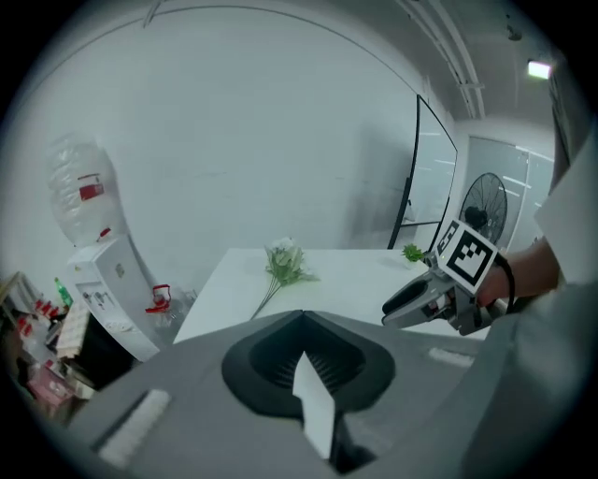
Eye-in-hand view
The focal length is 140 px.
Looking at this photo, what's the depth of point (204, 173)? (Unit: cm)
54.2 cm
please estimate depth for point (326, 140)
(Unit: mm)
701 mm
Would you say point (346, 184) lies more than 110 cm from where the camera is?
no
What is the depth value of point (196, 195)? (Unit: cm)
56.8 cm
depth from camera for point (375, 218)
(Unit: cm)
113.2 cm
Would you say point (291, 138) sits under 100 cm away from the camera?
yes
